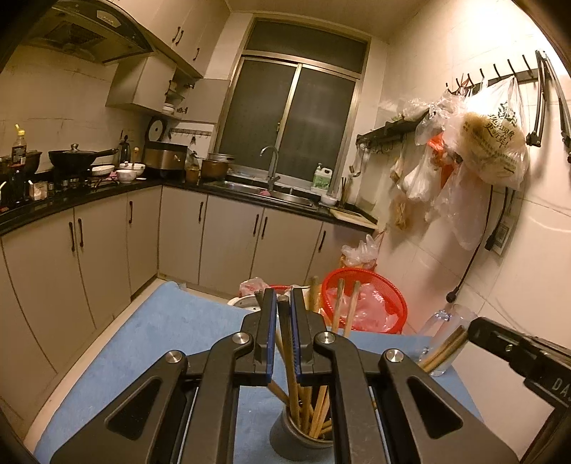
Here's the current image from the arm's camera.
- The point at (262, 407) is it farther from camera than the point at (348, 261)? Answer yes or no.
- No.
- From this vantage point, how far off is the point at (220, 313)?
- 39.9cm.
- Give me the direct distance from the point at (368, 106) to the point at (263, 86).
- 94.2cm.
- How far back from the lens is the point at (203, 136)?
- 167.9cm.
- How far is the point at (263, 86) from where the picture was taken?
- 161.8cm.
